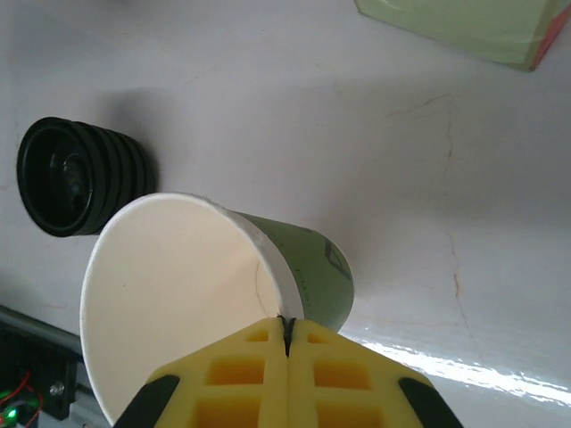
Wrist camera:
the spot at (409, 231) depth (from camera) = 21.4 cm
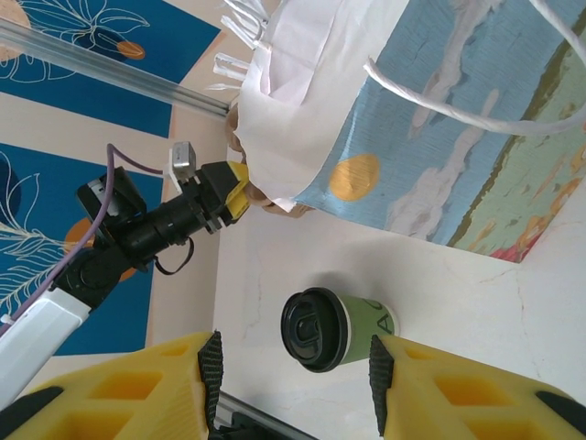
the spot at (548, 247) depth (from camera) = 31.9 cm
